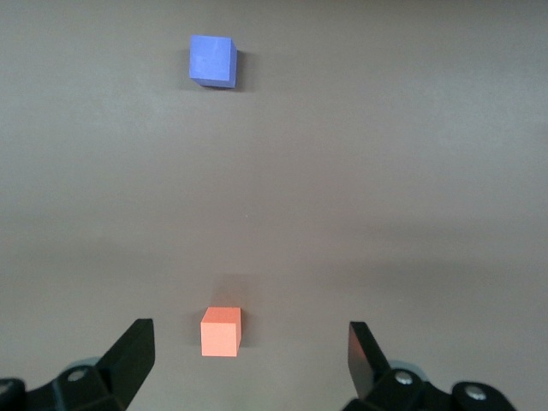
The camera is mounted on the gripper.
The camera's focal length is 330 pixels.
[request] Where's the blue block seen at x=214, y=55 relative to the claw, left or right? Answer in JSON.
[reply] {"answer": "left"}
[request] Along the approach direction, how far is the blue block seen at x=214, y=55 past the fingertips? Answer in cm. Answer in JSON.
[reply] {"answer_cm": 35}
